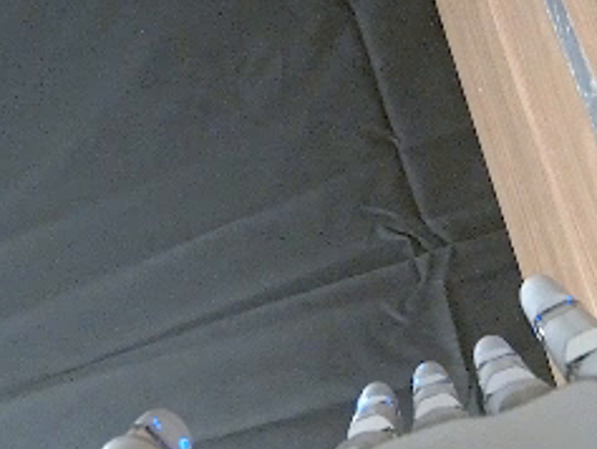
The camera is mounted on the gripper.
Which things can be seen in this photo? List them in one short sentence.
A creased dark cloth, a wooden surface and the grey fingers of a robot hand are in view.
Camera distance of the black curtain at 112,195 (m)? Just the number.
0.655
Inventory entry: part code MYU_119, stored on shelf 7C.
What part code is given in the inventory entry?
MYU_119
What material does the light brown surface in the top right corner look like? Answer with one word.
Wood
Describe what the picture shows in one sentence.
A grey robot hand with small blue lights reaches in from the bottom over a wrinkled black cloth, with a strip of light brown wood on the right.
